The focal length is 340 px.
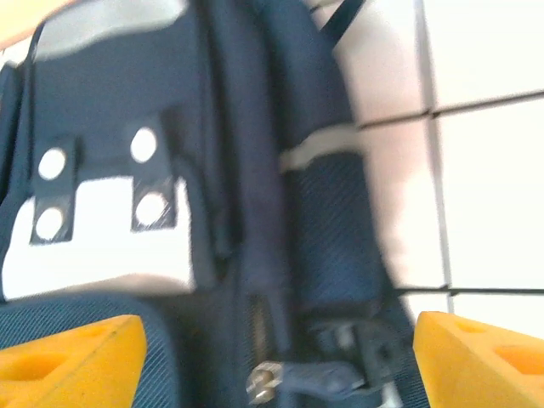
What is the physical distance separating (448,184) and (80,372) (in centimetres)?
18.5

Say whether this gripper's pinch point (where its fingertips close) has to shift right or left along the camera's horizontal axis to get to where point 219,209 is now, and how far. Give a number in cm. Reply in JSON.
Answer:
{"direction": "left", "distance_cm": 2.7}

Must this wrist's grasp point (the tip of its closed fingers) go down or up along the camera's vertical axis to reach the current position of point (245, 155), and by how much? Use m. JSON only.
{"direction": "up", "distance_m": 0.059}

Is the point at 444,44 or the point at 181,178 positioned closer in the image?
the point at 181,178

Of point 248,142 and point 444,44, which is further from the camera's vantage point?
point 444,44

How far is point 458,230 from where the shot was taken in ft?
0.583

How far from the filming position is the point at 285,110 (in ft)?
0.560

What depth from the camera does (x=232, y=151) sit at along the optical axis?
16.6cm

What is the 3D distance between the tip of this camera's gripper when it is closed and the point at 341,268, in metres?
0.061

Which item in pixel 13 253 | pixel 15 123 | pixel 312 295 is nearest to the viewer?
pixel 312 295

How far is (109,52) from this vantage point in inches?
7.41

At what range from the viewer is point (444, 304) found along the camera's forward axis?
0.174 meters

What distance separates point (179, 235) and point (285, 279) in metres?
0.054

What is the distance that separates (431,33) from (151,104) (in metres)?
0.171

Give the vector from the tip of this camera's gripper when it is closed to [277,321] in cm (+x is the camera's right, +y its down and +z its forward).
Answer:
(0.0, 1.5, 5.2)

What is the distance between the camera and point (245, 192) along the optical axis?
16.0 centimetres

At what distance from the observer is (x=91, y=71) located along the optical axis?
0.190 m

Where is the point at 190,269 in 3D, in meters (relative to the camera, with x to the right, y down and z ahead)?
(-0.038, 0.029, 0.156)

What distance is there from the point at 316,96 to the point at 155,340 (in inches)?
5.17

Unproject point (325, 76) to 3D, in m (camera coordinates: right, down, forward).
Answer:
(0.026, -0.063, 0.162)

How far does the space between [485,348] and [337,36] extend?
209mm

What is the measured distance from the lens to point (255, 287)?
14.9cm

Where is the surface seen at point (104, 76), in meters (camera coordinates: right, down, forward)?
(-0.094, -0.073, 0.186)

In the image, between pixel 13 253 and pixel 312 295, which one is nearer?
pixel 312 295

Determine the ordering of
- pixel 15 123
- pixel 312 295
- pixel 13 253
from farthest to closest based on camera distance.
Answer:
pixel 15 123
pixel 13 253
pixel 312 295

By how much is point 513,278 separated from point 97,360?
7.16 inches

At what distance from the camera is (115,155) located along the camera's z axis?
0.582 feet
